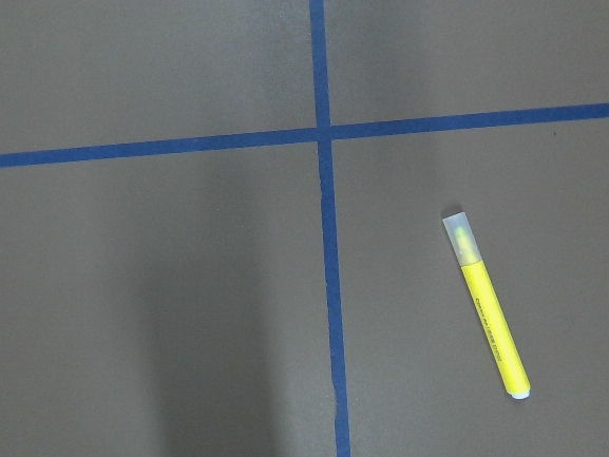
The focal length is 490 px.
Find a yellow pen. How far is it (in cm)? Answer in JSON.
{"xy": [515, 380], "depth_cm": 33.4}
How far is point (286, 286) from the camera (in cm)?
35.5
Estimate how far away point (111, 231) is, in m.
0.36
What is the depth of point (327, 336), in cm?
35.4
